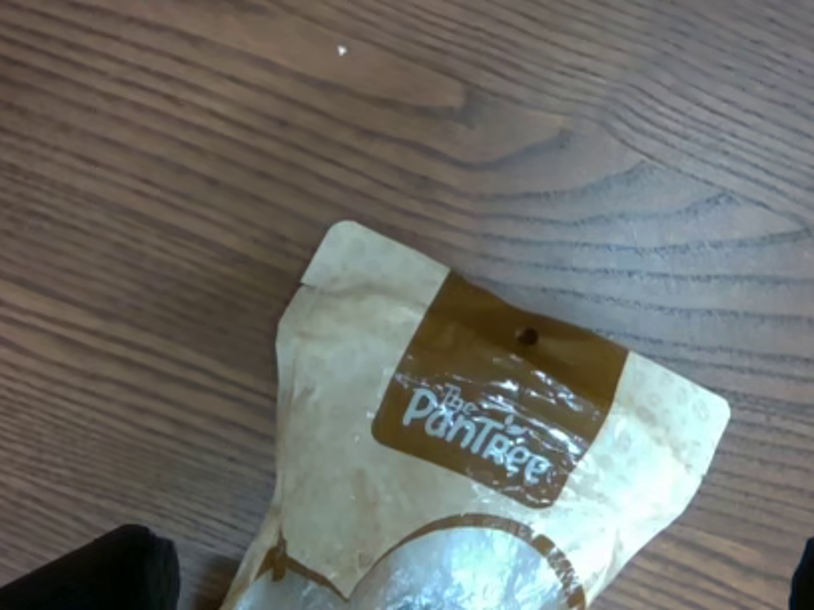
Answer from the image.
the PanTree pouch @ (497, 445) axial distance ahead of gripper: 10.9 cm.
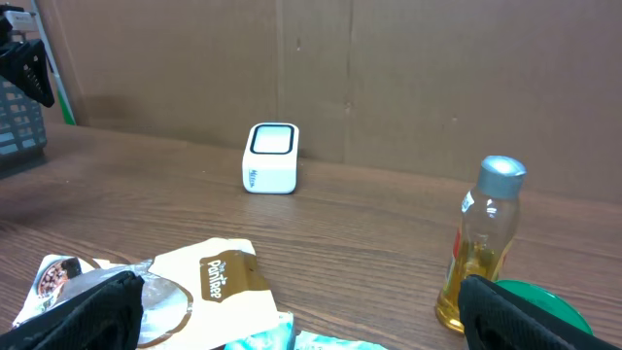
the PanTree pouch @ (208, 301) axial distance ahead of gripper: 14.2 cm.
